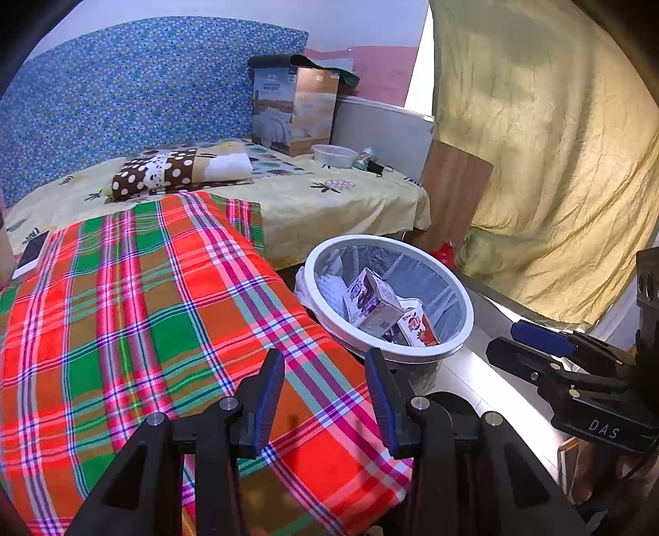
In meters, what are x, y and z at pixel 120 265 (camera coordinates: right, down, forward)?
(-0.275, -0.033, 0.254)

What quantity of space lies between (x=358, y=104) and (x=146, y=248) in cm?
131.5

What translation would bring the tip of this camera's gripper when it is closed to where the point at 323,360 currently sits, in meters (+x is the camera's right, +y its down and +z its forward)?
(-0.002, 0.027, 0.088)

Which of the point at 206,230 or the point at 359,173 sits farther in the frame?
the point at 359,173

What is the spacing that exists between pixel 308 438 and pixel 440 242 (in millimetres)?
1116

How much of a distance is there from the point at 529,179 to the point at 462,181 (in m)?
0.31

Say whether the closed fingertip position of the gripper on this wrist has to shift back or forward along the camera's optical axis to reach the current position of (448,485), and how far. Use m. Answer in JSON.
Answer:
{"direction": "back", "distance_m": 0.088}

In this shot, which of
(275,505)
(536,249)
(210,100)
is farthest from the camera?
(210,100)

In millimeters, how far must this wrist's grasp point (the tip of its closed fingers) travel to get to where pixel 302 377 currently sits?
83

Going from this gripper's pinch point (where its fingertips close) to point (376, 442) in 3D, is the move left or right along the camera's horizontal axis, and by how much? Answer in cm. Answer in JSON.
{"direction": "right", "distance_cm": 3.8}

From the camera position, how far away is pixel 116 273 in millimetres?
243

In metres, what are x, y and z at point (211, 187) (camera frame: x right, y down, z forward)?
(-0.356, -0.317, 0.685)

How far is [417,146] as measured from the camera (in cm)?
97.8

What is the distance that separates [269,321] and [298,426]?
0.11m

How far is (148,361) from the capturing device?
0.581 ft

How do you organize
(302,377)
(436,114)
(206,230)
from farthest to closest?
1. (436,114)
2. (206,230)
3. (302,377)

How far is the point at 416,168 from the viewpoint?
1033mm

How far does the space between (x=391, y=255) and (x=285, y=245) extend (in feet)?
1.20

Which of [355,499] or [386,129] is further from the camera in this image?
[386,129]

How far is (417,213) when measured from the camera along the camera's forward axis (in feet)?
3.35

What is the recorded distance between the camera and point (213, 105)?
1.04 metres

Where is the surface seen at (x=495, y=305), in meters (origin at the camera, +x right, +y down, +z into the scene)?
(0.797, 0.073, 1.010)

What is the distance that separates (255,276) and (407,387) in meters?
0.23

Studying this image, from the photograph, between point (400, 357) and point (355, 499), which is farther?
point (400, 357)

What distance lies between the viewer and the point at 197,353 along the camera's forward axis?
0.20 metres

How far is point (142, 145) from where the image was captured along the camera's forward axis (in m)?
0.91

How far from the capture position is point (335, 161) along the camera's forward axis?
108.2cm
